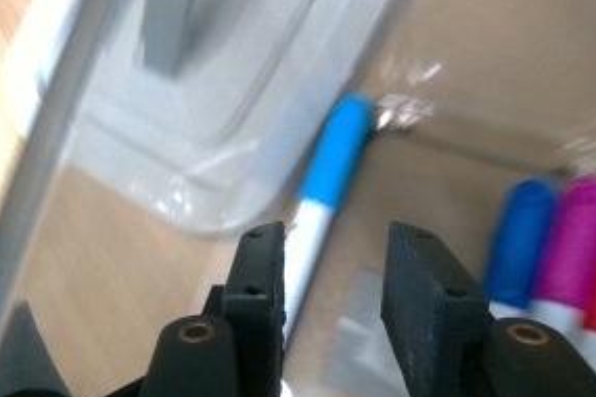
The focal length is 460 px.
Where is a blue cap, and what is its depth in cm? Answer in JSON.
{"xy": [523, 228], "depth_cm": 16.2}
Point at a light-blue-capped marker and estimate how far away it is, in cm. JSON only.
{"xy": [350, 122], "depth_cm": 18.6}
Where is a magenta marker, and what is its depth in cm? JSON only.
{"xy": [578, 241], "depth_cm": 15.6}
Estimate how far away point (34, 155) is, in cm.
24.1
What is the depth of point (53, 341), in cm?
22.6
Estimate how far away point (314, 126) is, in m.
0.195
